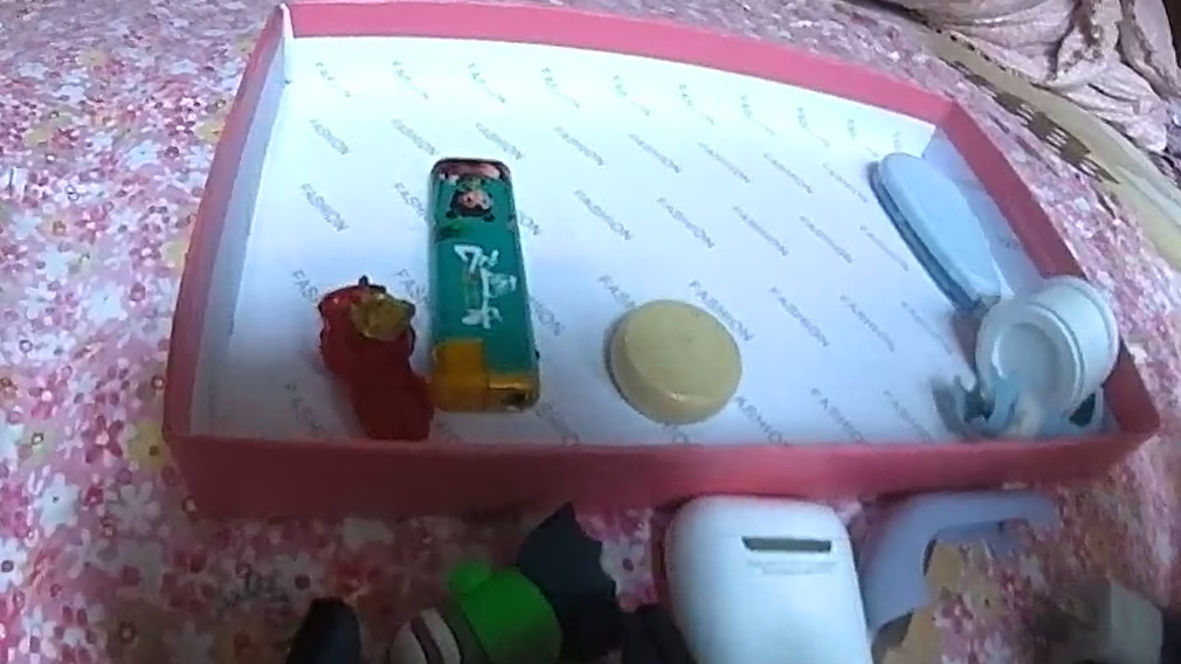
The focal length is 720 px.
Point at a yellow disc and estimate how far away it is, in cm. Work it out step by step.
Position in the image: (674, 361)
Edge pixels: (624, 312), (722, 411)
Span in pixels = √((722 - 624)² + (411 - 312)²) = 139 px
True span ≈ 3.3 cm
Distance = focal length × true span / span in pixels = 720 × 3.3 / 139 = 17.1 cm
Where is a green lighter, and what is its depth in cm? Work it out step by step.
Position in the image: (480, 278)
Edge pixels: (429, 285), (526, 284)
Span in pixels = √((526 - 429)² + (285 - 284)²) = 97 px
True span ≈ 2.3 cm
Distance = focal length × true span / span in pixels = 720 × 2.3 / 97 = 17.1 cm
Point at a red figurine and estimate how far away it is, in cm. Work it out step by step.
Position in the image: (374, 361)
Edge pixels: (329, 372), (412, 355)
Span in pixels = √((412 - 329)² + (372 - 355)²) = 85 px
True span ≈ 1.8 cm
Distance = focal length × true span / span in pixels = 720 × 1.8 / 85 = 15.2 cm
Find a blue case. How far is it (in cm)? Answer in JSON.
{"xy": [936, 220], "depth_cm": 21.2}
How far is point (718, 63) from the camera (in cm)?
23.3
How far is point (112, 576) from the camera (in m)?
0.13
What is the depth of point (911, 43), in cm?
47.2
